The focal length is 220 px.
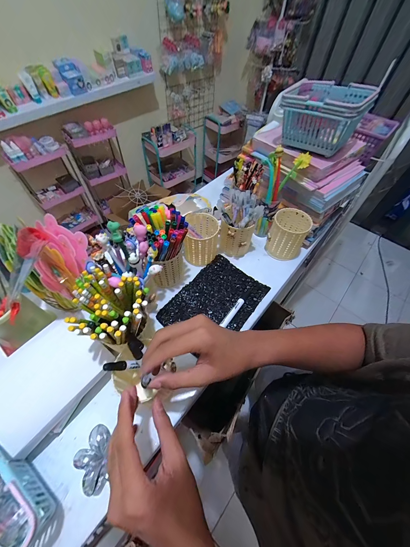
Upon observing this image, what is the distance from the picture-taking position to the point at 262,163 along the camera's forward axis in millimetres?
498

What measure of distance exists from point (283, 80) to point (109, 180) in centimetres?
151.1

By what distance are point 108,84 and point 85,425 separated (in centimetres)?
168.0

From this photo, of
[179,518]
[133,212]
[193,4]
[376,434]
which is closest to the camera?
[179,518]

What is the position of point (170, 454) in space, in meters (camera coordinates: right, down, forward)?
(-0.038, 0.204, 0.243)

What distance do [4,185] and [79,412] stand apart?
161.2 cm

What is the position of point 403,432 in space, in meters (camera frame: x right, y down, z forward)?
(0.231, 0.186, 0.251)

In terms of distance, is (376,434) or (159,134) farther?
(159,134)

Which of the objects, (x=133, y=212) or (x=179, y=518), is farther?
(x=133, y=212)

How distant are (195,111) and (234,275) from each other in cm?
192.4

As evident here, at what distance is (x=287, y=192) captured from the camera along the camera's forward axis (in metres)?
0.55

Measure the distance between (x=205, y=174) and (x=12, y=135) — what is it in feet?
5.29

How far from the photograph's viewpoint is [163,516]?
203 millimetres

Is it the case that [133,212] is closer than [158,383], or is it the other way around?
[158,383]

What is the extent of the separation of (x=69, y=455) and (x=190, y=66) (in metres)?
2.04

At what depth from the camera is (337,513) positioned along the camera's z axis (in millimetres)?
256

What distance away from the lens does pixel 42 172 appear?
1.34 meters

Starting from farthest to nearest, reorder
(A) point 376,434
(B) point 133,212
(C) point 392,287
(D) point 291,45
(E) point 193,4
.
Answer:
1. (C) point 392,287
2. (D) point 291,45
3. (E) point 193,4
4. (B) point 133,212
5. (A) point 376,434

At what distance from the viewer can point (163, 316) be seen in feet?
1.50

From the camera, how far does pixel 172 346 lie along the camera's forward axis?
0.25 meters

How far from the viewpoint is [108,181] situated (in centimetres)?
161.7

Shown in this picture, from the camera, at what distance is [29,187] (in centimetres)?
133.4

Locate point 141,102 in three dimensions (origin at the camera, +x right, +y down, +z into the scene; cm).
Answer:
(-45.4, -122.0, 153.4)
